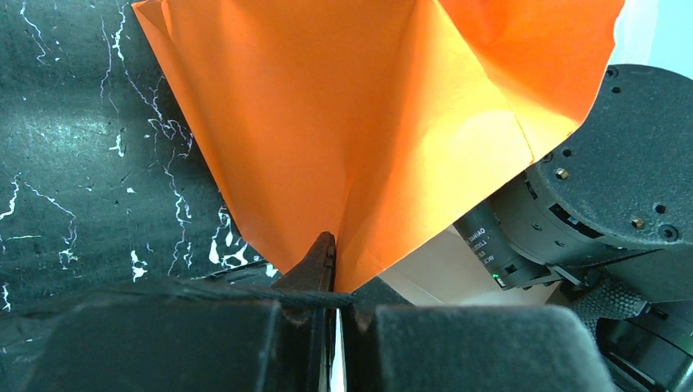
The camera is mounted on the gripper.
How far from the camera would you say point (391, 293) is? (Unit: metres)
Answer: The depth is 0.085 m.
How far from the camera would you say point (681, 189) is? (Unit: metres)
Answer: The depth is 0.090 m.
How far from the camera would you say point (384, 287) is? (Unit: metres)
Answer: The depth is 0.089 m.
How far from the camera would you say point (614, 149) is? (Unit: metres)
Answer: The depth is 0.096 m.
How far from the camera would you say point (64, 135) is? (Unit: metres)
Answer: The depth is 0.222 m.
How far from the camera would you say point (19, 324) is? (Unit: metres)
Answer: The depth is 0.251 m.
